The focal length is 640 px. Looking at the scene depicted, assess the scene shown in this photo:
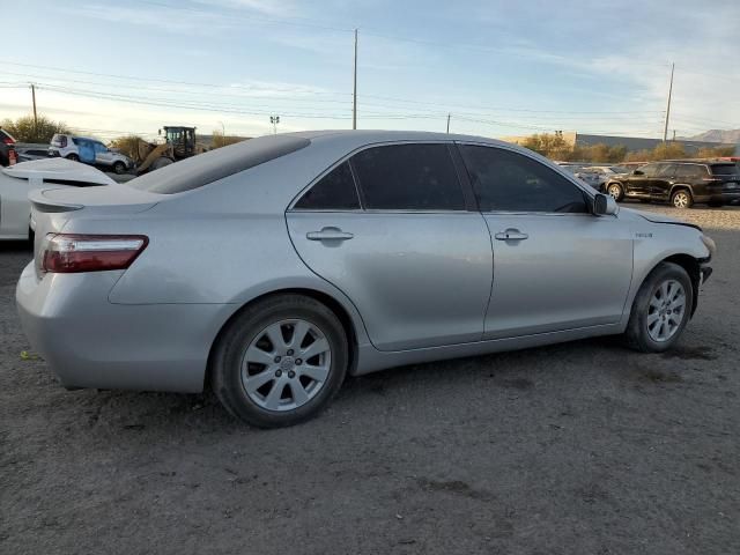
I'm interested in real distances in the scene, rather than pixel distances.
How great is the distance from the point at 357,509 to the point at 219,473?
717 mm

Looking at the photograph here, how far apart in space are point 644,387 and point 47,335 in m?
3.54

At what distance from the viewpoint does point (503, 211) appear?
4.07 metres

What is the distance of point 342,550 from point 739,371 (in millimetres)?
3490

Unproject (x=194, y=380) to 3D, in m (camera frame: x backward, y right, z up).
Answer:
(-3.20, -0.88, -0.52)

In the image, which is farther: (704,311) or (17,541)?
(704,311)

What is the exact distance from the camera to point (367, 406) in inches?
150

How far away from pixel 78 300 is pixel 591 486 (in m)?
2.49

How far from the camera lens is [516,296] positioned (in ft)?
13.3

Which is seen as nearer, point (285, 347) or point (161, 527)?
point (161, 527)

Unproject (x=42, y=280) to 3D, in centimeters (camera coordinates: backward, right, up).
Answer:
(-309, -159, -1)

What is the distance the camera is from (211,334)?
3150 millimetres

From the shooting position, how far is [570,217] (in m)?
4.32

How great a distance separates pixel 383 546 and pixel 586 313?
2.60m

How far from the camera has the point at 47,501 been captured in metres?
2.69

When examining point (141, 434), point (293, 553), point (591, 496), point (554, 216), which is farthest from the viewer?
point (554, 216)

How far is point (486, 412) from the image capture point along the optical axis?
375 centimetres

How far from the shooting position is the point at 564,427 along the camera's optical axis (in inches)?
140

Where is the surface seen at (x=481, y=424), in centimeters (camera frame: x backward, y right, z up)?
(-357, 62, -83)

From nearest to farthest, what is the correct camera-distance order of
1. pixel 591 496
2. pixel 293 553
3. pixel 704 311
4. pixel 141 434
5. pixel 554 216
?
pixel 293 553, pixel 591 496, pixel 141 434, pixel 554 216, pixel 704 311

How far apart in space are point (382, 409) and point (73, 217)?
1.97m

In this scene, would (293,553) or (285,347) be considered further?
(285,347)

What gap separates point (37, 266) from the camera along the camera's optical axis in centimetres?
323
